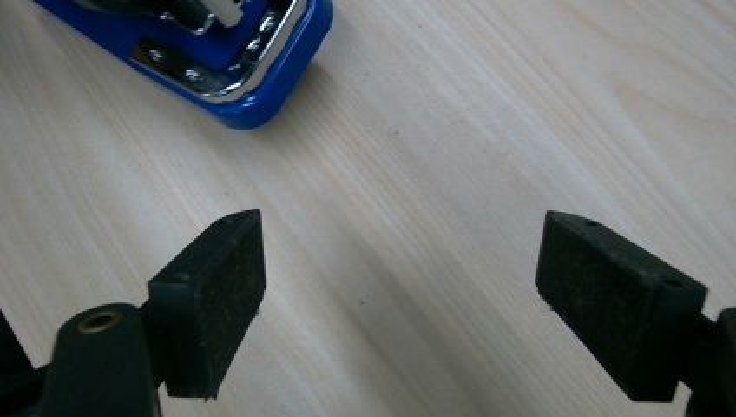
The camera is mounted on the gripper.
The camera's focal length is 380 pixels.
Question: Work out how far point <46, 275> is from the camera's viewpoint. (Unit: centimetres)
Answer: 14.8 centimetres

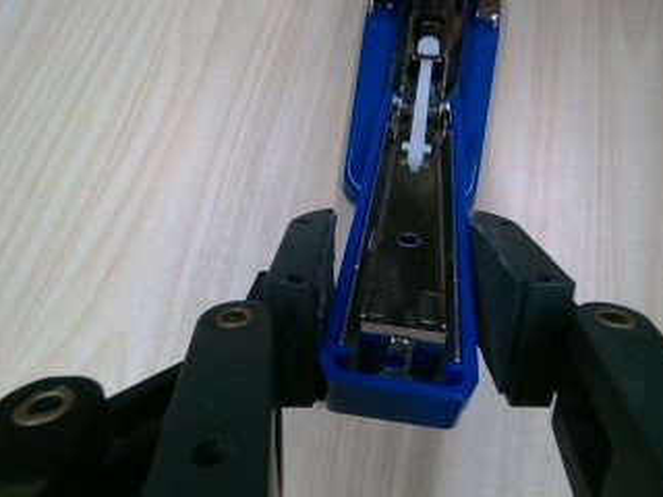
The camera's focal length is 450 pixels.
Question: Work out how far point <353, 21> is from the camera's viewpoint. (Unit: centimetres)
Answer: 20.4 centimetres

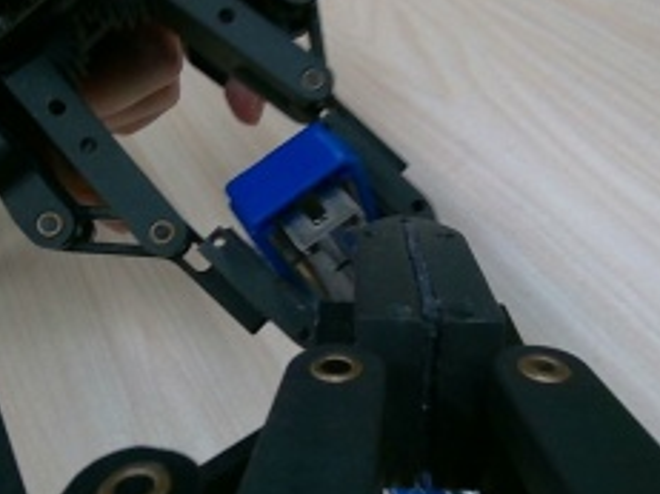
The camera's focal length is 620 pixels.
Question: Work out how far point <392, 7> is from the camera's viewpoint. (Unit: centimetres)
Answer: 32.6 centimetres

